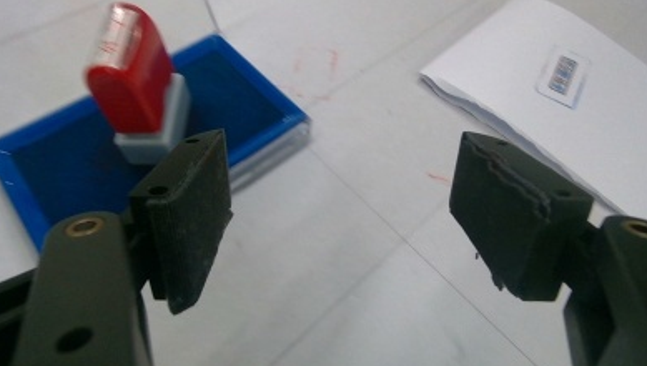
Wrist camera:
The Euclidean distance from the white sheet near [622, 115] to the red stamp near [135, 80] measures 26 cm.
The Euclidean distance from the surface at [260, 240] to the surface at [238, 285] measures 2 cm.
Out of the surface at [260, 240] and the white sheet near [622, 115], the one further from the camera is the white sheet near [622, 115].
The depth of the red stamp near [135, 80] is 13 cm.
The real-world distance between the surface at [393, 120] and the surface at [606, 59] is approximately 14 cm.
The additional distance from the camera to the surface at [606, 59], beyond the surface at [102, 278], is 17 cm.
